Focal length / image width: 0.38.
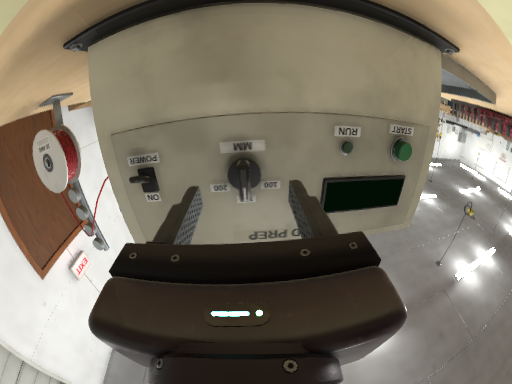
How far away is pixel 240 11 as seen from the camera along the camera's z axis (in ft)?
0.407

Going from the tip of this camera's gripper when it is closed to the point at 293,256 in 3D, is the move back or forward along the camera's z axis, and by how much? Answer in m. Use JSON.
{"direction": "back", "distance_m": 0.095}

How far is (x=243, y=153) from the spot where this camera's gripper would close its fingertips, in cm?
4.7

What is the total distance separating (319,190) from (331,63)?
0.455ft

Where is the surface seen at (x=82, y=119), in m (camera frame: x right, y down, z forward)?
(-2.273, -0.950, 1.696)

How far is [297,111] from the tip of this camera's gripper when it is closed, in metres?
0.094

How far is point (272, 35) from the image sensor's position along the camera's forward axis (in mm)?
138

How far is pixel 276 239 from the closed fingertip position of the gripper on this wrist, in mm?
107

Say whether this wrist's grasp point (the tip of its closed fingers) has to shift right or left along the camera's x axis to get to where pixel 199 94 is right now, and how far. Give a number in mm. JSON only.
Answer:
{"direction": "left", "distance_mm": 43}

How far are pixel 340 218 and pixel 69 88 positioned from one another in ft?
2.048

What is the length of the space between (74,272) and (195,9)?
263.4cm

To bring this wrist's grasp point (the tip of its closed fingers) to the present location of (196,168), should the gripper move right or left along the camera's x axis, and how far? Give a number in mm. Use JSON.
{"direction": "left", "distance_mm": 52}

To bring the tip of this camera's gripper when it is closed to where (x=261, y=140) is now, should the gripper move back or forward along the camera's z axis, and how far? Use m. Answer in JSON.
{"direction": "forward", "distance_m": 0.019}

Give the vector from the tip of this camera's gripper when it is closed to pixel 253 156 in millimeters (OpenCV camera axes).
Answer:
(7, -37, 28)

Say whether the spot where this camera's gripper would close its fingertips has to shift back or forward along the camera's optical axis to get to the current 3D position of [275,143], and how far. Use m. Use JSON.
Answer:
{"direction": "forward", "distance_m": 0.023}

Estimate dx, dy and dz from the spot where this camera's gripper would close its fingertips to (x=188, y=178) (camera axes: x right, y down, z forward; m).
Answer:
(-0.063, -0.016, 0.036)

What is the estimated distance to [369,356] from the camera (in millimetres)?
1553

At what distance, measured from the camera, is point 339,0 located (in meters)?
0.107

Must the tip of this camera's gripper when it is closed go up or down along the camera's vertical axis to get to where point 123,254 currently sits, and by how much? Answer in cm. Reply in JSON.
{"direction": "down", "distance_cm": 2.6}

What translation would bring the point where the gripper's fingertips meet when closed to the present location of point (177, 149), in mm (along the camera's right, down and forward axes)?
(-70, -44, 20)
